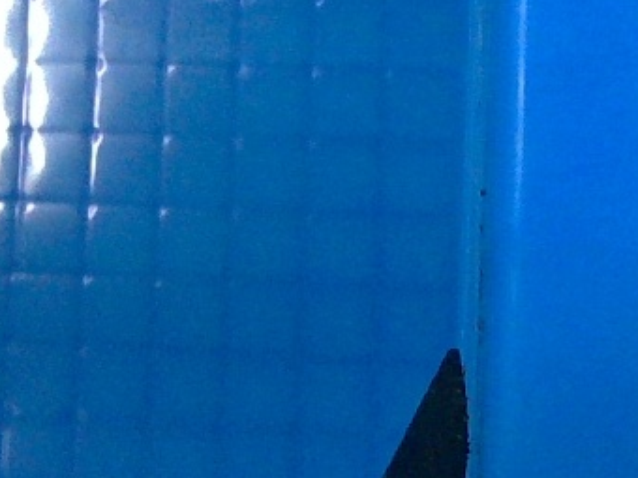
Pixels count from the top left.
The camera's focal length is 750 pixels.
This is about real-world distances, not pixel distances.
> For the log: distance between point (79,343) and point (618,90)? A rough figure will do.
203 millimeters.
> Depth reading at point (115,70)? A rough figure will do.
232 millimeters.
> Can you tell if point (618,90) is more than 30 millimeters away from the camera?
Yes.
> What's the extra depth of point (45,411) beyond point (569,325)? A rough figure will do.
181 millimeters.
